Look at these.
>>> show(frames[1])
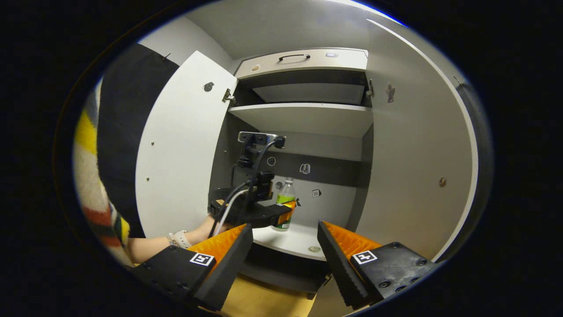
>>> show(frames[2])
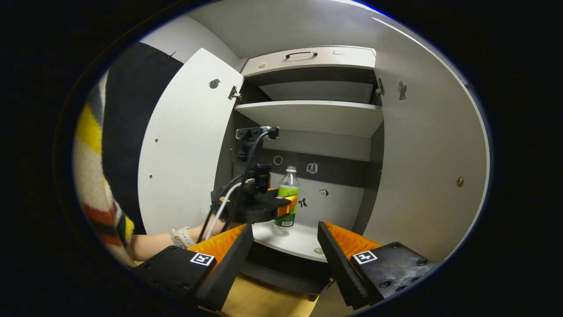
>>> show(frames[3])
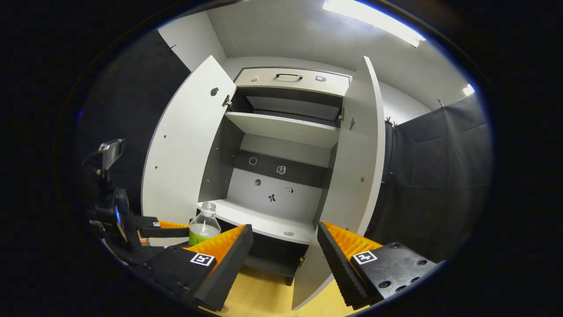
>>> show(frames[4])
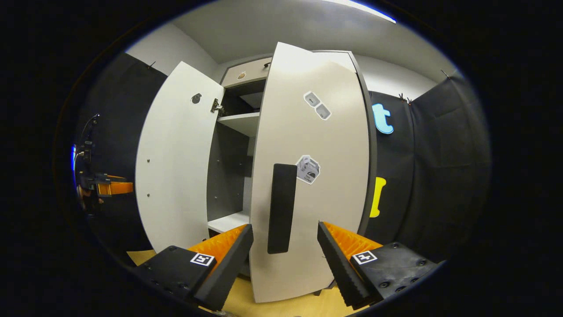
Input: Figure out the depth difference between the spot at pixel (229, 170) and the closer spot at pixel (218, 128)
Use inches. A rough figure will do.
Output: ~4 in.
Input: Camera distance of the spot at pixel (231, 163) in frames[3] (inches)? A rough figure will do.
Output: ~28 in.
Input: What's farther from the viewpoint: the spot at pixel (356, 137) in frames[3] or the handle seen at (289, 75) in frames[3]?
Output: The handle seen at (289, 75) in frames[3].
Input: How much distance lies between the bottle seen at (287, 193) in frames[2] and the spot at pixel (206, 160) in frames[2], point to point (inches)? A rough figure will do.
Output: ~11 in.
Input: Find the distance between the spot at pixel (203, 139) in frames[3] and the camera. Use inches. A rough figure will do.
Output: ~18 in.
